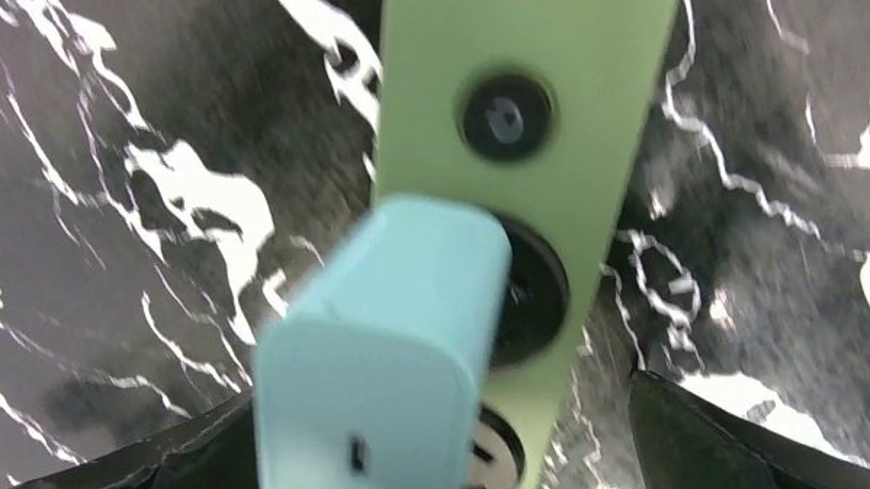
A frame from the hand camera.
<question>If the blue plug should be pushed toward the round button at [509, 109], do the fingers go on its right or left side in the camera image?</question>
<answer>Left.</answer>
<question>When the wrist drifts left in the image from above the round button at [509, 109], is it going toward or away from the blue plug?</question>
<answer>Toward.</answer>
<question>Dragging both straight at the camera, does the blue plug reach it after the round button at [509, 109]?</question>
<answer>No.</answer>
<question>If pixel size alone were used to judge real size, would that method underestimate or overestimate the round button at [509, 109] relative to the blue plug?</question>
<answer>Underestimate.</answer>
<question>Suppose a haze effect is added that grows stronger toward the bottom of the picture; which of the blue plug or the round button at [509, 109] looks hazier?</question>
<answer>The blue plug.</answer>
